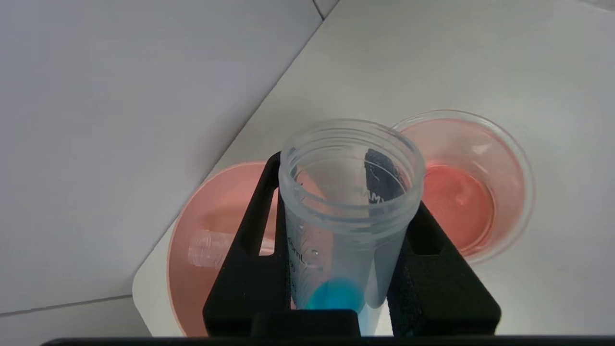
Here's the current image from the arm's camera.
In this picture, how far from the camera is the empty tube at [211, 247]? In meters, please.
About 0.270 m
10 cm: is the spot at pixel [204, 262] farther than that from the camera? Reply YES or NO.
YES
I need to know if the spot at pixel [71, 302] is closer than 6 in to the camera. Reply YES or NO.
NO
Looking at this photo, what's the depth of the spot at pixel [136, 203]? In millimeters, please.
About 304 mm
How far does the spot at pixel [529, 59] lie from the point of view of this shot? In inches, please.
About 9.9 in
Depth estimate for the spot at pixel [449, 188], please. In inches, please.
About 9.9 in
